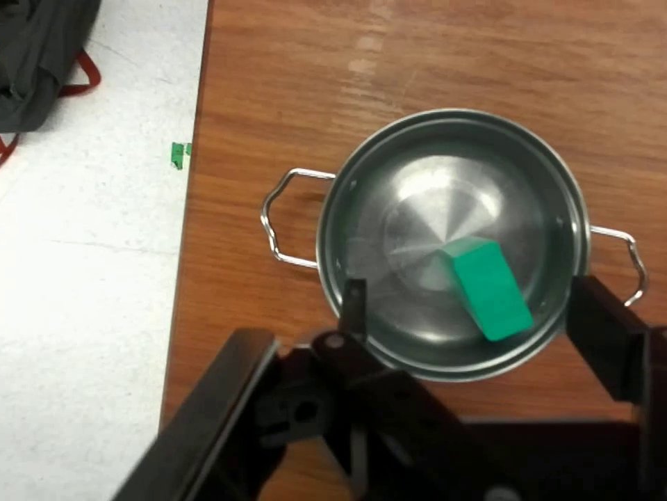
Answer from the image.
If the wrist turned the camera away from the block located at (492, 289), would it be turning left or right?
Left
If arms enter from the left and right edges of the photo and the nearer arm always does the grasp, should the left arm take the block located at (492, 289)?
No
